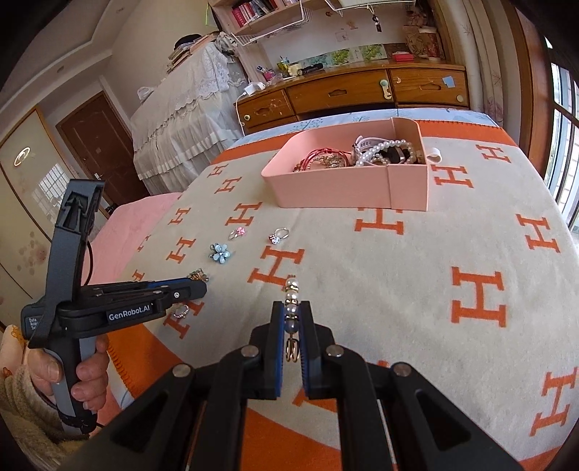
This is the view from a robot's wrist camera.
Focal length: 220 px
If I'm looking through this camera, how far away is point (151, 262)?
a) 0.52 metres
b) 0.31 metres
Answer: b)
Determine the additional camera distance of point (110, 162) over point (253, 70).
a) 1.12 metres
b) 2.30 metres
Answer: a)
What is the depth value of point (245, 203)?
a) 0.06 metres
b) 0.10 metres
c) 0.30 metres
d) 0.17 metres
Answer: c)
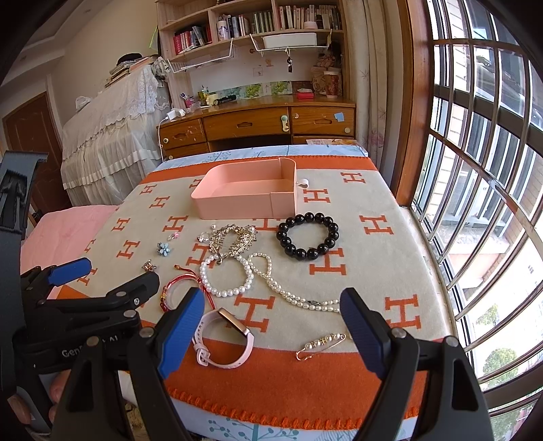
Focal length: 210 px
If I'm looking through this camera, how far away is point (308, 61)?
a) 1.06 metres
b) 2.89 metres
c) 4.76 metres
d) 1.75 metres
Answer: a)
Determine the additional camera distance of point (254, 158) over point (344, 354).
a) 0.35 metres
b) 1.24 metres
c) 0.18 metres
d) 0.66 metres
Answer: a)
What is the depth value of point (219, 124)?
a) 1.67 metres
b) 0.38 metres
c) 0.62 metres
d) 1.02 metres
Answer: d)
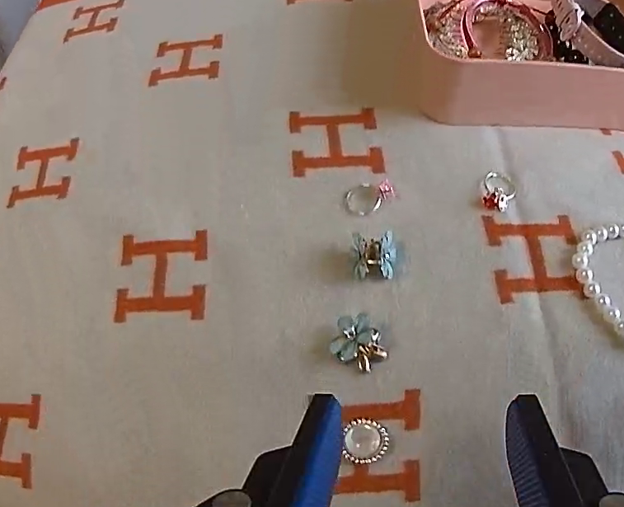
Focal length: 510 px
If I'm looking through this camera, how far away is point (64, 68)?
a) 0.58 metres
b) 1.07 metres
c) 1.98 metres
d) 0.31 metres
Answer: d)
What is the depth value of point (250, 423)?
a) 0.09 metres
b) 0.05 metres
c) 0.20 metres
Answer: c)
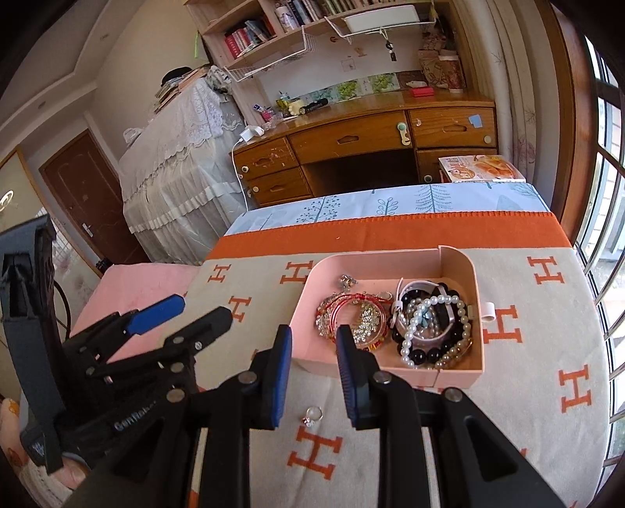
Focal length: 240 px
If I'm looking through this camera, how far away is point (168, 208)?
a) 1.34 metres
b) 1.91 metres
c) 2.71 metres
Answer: a)
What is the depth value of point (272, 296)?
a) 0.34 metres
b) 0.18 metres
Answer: a)
